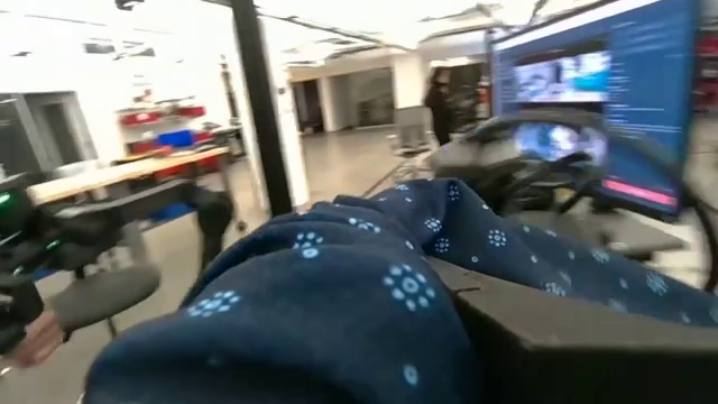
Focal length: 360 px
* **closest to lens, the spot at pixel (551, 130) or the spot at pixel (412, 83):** The spot at pixel (551, 130)
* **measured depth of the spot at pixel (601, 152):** 82.5 centimetres
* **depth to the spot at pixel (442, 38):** 517.1 centimetres
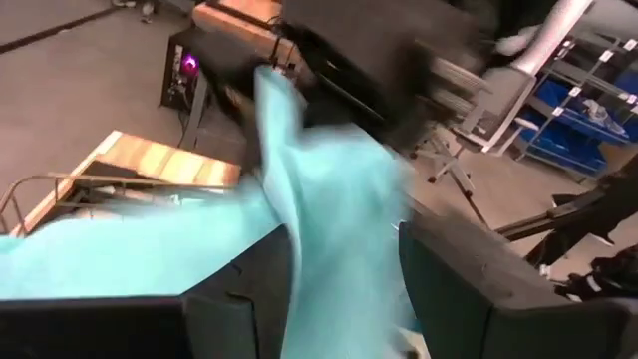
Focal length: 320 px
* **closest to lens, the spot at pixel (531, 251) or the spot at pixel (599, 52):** The spot at pixel (531, 251)
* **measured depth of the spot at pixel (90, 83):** 206.1 centimetres
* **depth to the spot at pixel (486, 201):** 306.2 centimetres
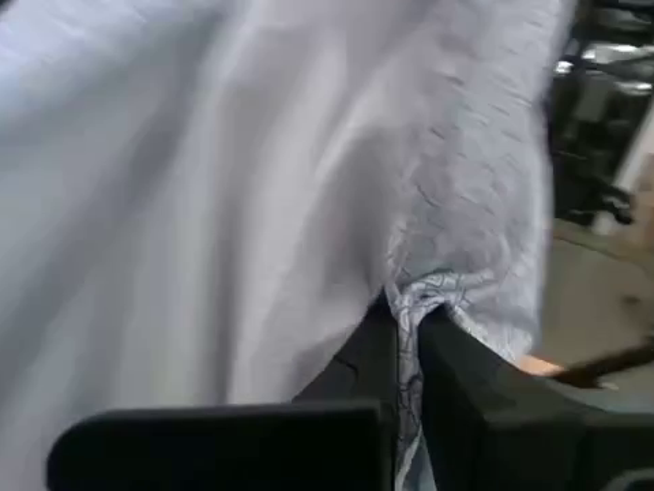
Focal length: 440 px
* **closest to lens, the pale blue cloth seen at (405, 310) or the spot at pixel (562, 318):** The pale blue cloth seen at (405, 310)
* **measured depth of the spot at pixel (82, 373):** 19.4 centimetres
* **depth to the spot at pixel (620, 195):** 152.9 centimetres
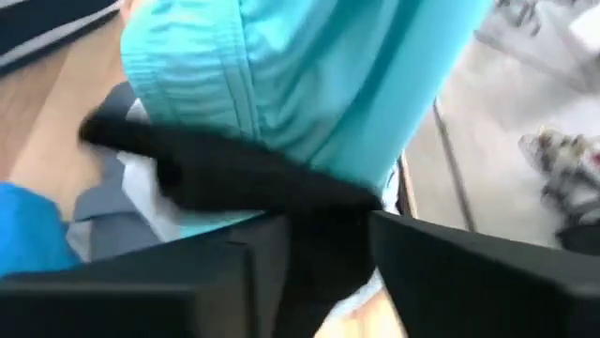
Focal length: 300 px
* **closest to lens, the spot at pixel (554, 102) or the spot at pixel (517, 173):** The spot at pixel (517, 173)
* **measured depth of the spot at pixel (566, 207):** 246.3 centimetres
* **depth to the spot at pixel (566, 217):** 244.2 centimetres
